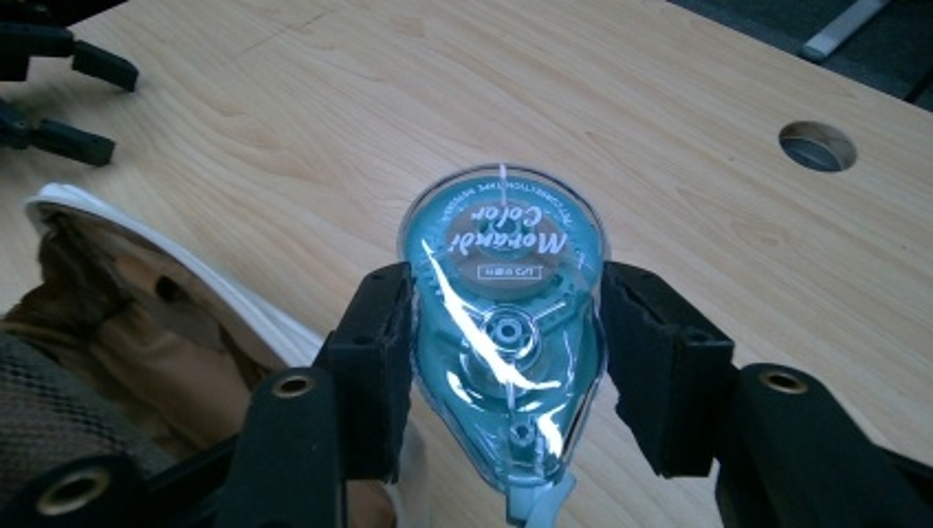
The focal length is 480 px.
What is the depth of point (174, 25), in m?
0.432
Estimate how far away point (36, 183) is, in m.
0.334
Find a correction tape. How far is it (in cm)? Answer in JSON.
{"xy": [500, 234], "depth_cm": 9.8}
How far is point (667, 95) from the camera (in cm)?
36.2
